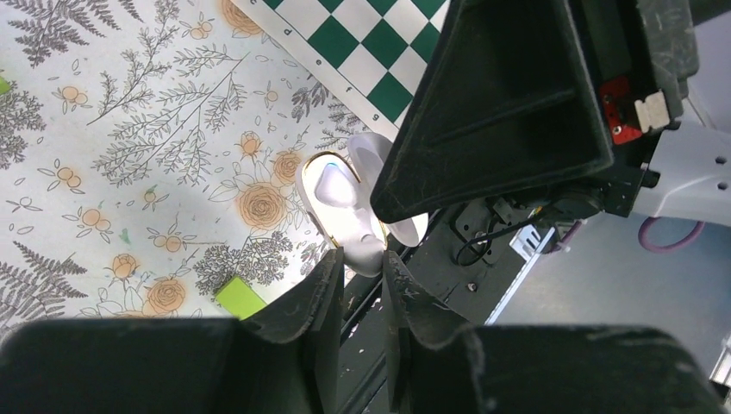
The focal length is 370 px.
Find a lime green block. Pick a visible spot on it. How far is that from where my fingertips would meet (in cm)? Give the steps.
Where the fingertips would meet: pixel (361, 257), depth ≈ 14.9 cm
Lime green block: pixel (237, 297), depth ≈ 30.8 cm
Forward = object depth - fingertip depth = 30.8 - 14.9 = 15.9 cm
Right of the fingertips ≈ -10.6 cm
Down from the fingertips ≈ 5.4 cm
Straight-line distance = √(forward² + right² + down²) = √(15.9² + (-10.6)² + 5.4²) = 19.9 cm
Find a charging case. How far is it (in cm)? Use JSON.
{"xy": [336, 185], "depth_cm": 15.4}
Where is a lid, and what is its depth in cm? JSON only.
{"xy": [369, 146], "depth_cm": 14.9}
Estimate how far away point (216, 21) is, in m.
0.313
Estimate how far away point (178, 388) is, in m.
0.030
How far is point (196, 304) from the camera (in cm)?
30.9
